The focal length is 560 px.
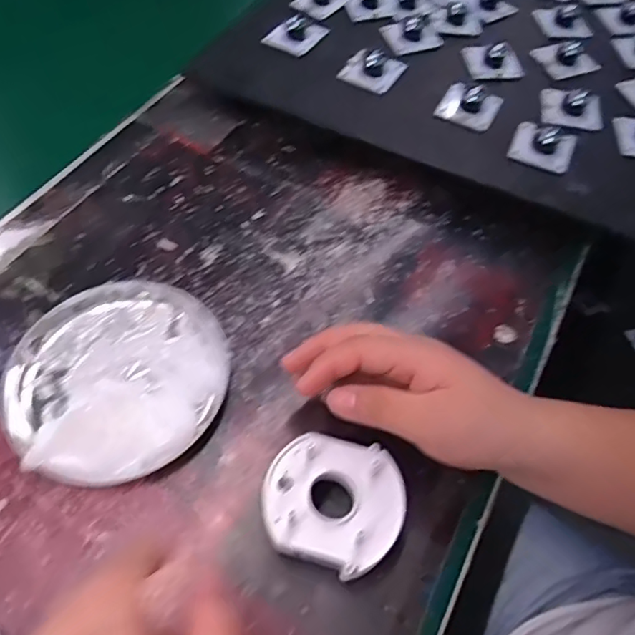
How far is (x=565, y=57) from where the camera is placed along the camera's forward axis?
48.8cm

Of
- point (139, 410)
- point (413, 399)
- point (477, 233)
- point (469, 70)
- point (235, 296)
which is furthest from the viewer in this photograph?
point (469, 70)

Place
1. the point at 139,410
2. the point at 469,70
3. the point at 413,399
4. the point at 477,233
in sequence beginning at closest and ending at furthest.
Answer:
the point at 413,399, the point at 139,410, the point at 477,233, the point at 469,70

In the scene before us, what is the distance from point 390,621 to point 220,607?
117mm

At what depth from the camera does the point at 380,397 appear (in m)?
0.28

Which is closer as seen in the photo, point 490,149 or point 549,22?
point 490,149

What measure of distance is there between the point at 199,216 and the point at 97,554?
239 mm

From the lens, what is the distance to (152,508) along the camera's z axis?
1.016 ft

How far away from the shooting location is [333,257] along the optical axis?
16.05 inches

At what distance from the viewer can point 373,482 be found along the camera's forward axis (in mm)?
298

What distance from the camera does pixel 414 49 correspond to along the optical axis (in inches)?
19.52

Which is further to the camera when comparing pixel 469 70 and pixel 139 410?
pixel 469 70

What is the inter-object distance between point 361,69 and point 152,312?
27.5 cm

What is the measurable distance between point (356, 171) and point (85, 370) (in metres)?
0.26

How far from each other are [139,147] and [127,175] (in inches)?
1.32

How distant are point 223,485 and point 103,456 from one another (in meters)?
0.07

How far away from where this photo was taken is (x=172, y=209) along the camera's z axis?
42.6cm

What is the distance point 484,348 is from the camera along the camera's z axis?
1.243 ft

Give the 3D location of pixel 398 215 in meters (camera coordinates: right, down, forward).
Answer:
(0.064, -0.080, 0.436)

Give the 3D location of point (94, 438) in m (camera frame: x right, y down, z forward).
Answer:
(-0.121, 0.065, 0.305)

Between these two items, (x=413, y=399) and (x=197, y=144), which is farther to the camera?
(x=197, y=144)

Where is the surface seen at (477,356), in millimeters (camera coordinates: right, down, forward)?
(108, 26, 379)

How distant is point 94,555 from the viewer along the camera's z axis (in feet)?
0.97
